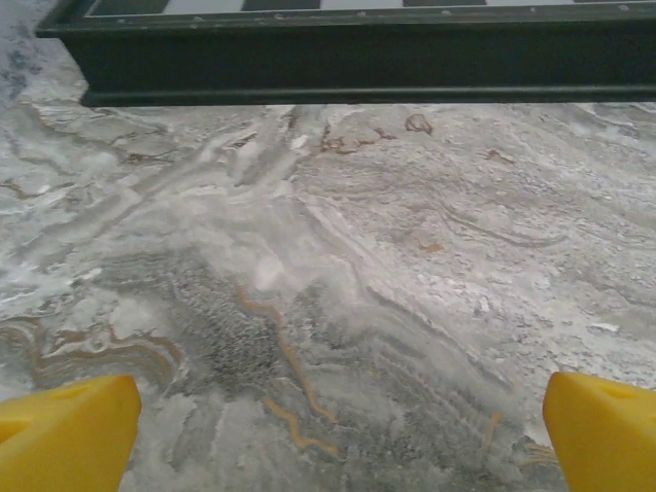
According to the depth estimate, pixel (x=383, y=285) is fifteen centimetres from the camera.
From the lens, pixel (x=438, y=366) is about fourteen centimetres away.
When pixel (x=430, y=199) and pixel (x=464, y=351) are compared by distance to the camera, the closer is pixel (x=464, y=351).
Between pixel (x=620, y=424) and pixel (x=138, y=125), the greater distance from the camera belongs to pixel (x=138, y=125).
